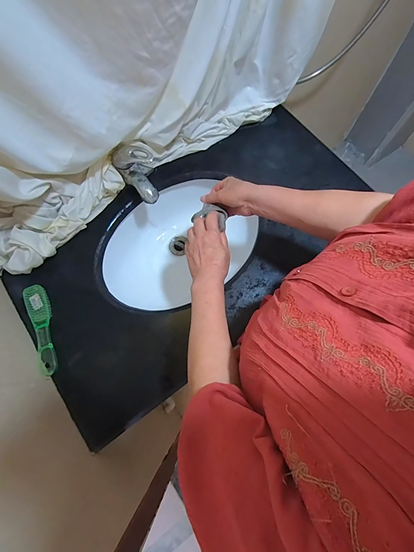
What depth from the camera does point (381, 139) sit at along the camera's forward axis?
138.0 centimetres

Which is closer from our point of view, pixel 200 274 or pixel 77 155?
pixel 200 274

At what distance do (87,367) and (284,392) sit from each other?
460 millimetres

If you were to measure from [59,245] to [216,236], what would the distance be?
386 millimetres

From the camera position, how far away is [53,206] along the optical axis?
57.5 centimetres

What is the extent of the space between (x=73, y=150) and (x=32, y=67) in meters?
0.146

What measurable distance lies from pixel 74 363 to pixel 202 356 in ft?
1.118

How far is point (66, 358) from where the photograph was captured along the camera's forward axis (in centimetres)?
56.1

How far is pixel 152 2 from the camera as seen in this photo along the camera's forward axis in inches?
13.86

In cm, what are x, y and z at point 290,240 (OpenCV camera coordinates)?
(19.2, -8.3, 61.8)

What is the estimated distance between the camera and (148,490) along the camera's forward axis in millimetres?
583

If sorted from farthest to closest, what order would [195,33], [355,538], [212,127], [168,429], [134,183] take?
[168,429]
[212,127]
[134,183]
[195,33]
[355,538]

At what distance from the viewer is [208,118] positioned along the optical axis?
0.656 m

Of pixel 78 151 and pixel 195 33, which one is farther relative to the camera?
pixel 78 151

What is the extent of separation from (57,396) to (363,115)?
1.688 meters

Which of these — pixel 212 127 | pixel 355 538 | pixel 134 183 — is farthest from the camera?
pixel 212 127

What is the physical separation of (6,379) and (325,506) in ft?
1.586

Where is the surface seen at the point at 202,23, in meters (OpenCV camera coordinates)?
(-0.007, -0.406, 0.430)

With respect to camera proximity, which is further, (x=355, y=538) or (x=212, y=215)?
(x=212, y=215)

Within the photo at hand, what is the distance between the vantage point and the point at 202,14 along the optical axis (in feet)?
1.375

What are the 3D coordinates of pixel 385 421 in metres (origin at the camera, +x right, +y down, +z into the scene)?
(0.113, 0.092, 0.170)

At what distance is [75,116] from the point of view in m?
0.446

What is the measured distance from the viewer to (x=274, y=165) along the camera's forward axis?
0.678m
